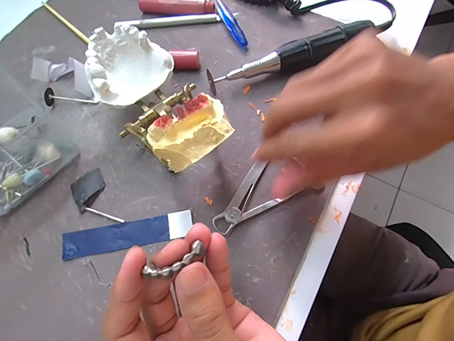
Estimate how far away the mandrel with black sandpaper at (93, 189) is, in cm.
22.5
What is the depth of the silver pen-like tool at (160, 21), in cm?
30.3
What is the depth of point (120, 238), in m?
0.213
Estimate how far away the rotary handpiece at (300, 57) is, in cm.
26.5
